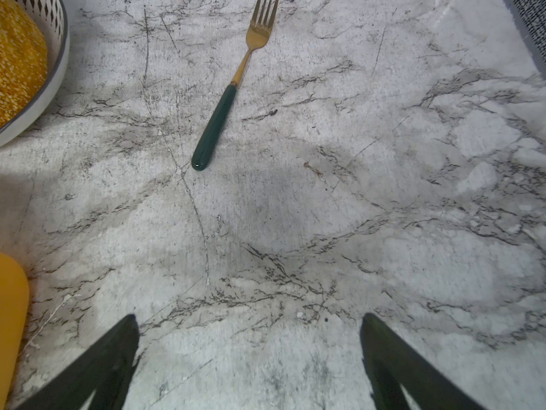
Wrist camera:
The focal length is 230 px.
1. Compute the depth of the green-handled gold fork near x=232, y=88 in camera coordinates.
Estimated at 21.6 centimetres.
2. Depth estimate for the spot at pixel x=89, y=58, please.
Somewhere near 22.2 centimetres.
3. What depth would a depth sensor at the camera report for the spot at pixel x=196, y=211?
The spot at pixel x=196, y=211 sits about 19.1 centimetres away.
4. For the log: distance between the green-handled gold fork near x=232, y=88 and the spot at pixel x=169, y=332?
About 20.3 centimetres apart.
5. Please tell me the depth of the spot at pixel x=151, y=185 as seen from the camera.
I'd say 19.4 centimetres.
